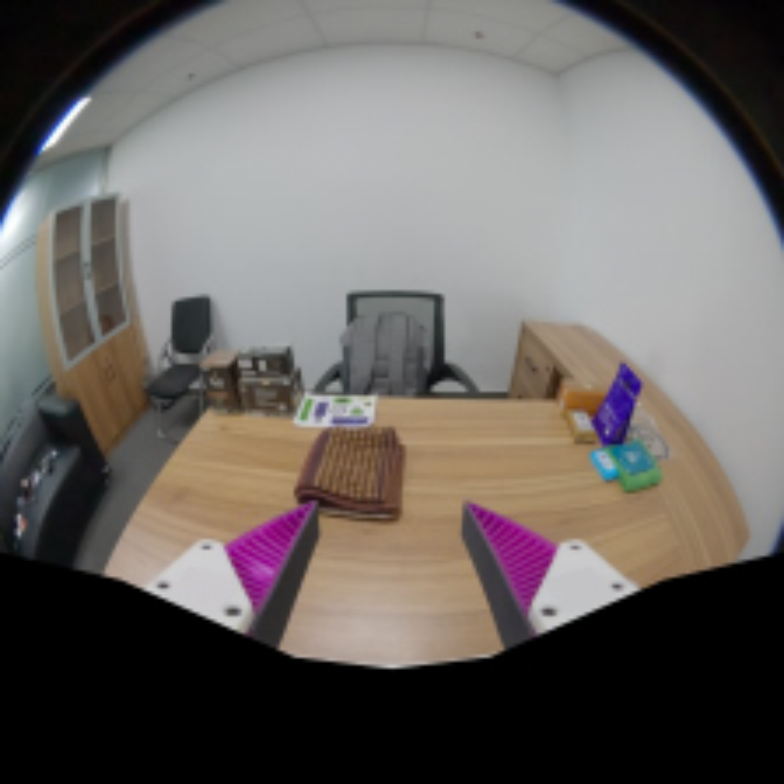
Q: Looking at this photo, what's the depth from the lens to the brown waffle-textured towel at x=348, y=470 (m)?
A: Around 0.534 meters
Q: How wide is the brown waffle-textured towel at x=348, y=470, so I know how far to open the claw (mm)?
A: Around 178 millimeters
